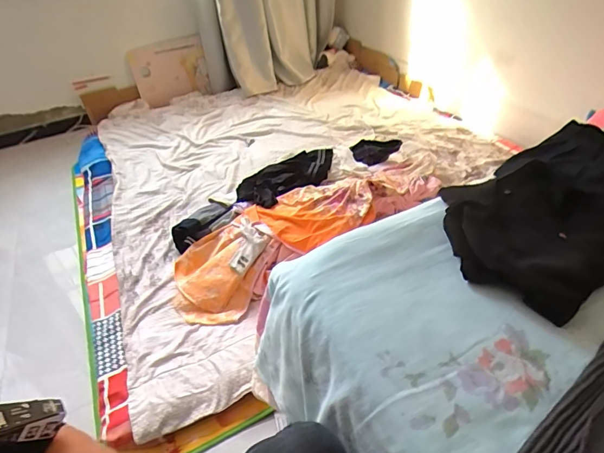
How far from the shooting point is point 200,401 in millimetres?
966

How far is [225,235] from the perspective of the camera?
1.304 meters

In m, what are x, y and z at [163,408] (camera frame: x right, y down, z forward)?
(-0.333, 0.438, 0.945)

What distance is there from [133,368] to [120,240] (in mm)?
590

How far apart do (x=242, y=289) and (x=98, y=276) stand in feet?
1.912

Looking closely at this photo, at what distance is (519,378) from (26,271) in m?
1.800

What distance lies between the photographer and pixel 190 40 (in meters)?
2.332

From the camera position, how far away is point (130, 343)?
111.1 cm

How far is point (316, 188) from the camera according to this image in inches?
53.61

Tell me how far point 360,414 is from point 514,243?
1.181ft

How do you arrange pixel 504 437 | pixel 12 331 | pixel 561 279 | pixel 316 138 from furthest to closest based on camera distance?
pixel 316 138 → pixel 12 331 → pixel 561 279 → pixel 504 437

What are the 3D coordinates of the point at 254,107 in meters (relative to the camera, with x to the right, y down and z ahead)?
(-0.276, -0.695, 2.288)

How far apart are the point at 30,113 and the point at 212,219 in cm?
146.2

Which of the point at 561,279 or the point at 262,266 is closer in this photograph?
the point at 561,279

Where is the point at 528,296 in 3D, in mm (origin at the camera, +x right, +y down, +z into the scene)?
(336, 104, 584)

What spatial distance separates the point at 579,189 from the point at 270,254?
2.550ft

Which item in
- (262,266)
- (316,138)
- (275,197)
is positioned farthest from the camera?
(316,138)

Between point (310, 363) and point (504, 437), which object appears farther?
point (310, 363)

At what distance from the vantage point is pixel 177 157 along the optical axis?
2018mm

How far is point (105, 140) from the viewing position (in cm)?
219.6

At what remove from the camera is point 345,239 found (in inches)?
28.29

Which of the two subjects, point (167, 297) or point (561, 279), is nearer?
point (561, 279)

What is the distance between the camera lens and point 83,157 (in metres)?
2.052
